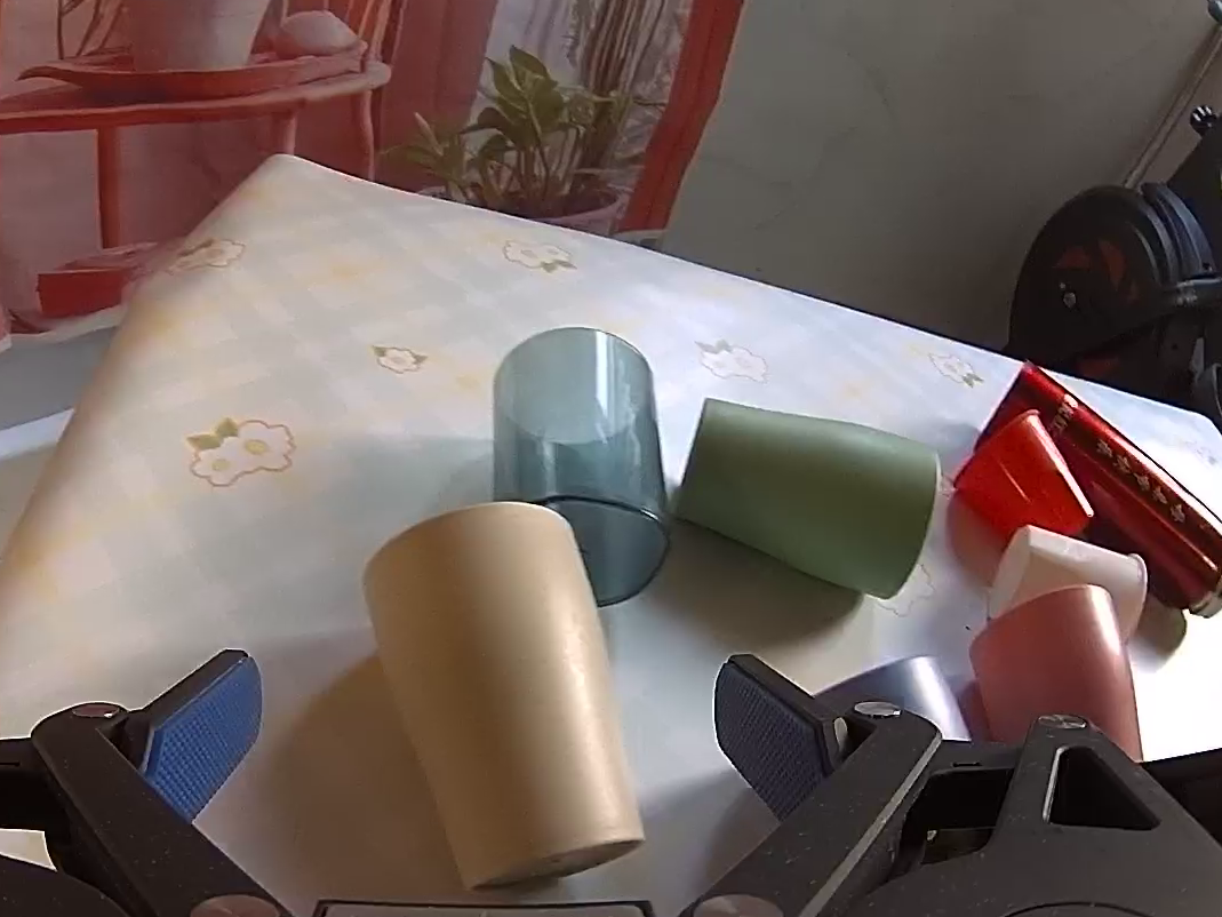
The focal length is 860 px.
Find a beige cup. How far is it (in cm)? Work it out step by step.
Pixel: (479, 596)
Edges: (403, 719), (608, 668)
Size in pixels = √((608 − 403)² + (719 − 668)²) = 211 px
True size ≈ 6.3 cm
Distance = focal length × true size ÷ size in pixels = 860 × 6.3 ÷ 211 = 25.7 cm
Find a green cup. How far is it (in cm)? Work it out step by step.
Pixel: (829, 497)
Edges: (788, 563), (829, 419)
Size in pixels = √((829 − 788)² + (563 − 419)²) = 150 px
True size ≈ 6.2 cm
Distance = focal length × true size ÷ size in pixels = 860 × 6.2 ÷ 150 = 35.5 cm
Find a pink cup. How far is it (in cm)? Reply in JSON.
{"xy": [1051, 652], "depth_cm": 27.9}
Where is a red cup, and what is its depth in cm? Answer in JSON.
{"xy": [1019, 481], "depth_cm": 38.5}
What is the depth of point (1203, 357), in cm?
94.1
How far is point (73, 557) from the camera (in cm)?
29.1
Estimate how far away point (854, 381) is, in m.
0.492
